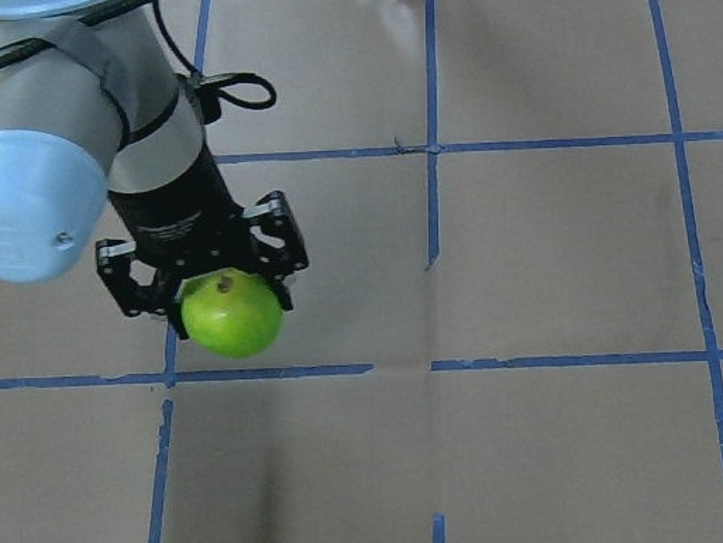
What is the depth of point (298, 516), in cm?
83.4
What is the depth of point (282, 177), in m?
0.981
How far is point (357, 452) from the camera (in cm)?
85.5
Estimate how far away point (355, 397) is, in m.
0.874
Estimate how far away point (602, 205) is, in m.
0.945
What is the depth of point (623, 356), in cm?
87.6
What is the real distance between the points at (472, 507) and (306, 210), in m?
0.339
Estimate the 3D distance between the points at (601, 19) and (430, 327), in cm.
40.4
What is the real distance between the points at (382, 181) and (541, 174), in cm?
15.6
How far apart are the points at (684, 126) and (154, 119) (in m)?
0.591
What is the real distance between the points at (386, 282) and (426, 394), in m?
0.122
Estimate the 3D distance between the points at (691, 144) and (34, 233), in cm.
69.4
